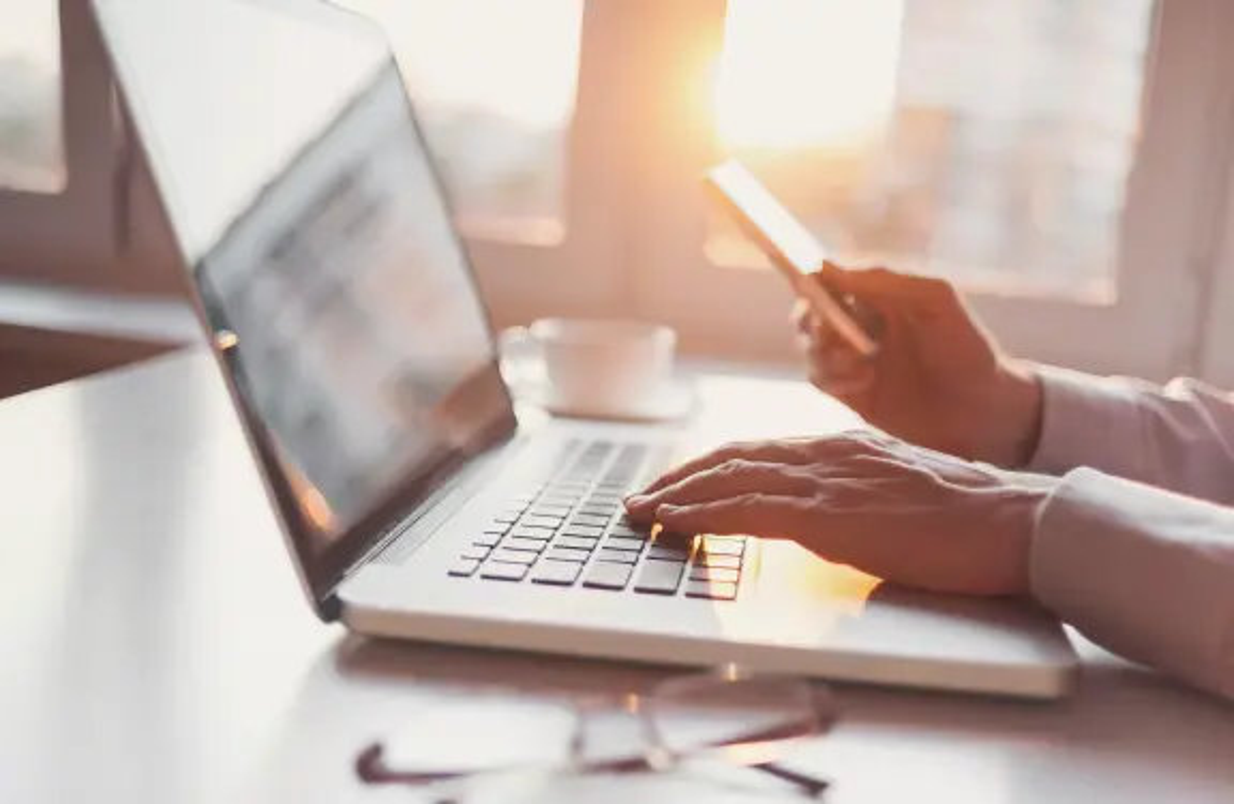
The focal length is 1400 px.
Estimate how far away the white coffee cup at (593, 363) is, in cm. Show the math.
Opposite edges: (502, 367), (674, 371)
Physical size ≈ 13.2 cm
Size in the image = sqrt((674 - 502)^2 + (371 - 367)^2) = 172 px
Distance = focal length * physical size / size in the image = 1400 * 13.2 / 172 = 107.4 cm
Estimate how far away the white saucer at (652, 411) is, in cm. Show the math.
Opposite edges: (518, 404), (696, 399)
Physical size ≈ 13.6 cm
Size in the image = sqrt((696 - 518)^2 + (404 - 399)^2) = 178 px
Distance = focal length * physical size / size in the image = 1400 * 13.6 / 178 = 107.0 cm
